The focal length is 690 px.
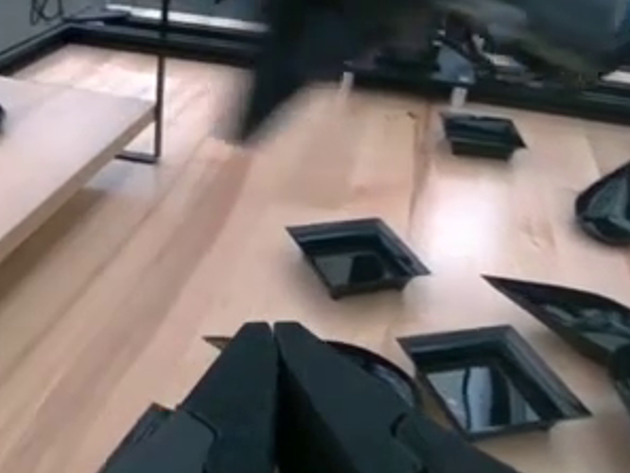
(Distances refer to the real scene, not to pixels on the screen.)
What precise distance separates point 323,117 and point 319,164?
0.099 meters

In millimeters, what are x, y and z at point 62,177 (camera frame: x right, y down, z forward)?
(-143, -34, 373)

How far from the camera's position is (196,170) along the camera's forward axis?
0.501 meters

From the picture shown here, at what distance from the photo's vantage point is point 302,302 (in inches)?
14.86

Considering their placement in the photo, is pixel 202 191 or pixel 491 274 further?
pixel 202 191

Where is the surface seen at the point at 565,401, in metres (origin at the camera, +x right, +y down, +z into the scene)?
(0.108, 0.073, 0.319)

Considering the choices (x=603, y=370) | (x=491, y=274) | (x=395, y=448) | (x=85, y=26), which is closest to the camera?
(x=395, y=448)

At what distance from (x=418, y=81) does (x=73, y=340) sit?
18.70 inches

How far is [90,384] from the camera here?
0.301m

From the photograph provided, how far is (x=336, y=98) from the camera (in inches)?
26.15

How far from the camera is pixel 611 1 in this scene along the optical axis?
21.8 centimetres

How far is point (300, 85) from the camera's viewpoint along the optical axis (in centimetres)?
24.9

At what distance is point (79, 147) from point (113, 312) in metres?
0.120

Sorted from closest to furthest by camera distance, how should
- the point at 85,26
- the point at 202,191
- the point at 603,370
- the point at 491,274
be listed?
the point at 603,370
the point at 491,274
the point at 202,191
the point at 85,26

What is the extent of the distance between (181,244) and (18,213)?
0.107 m

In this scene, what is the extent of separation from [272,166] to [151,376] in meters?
0.243

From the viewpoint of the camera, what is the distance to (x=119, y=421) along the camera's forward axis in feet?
0.938

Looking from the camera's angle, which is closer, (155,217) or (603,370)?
(603,370)

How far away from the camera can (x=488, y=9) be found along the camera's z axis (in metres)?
0.228

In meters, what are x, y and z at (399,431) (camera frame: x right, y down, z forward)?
(0.008, 0.020, 0.071)

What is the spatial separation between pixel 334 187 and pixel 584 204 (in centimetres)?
17.1

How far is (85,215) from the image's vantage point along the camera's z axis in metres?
0.428

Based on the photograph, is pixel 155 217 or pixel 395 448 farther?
pixel 155 217
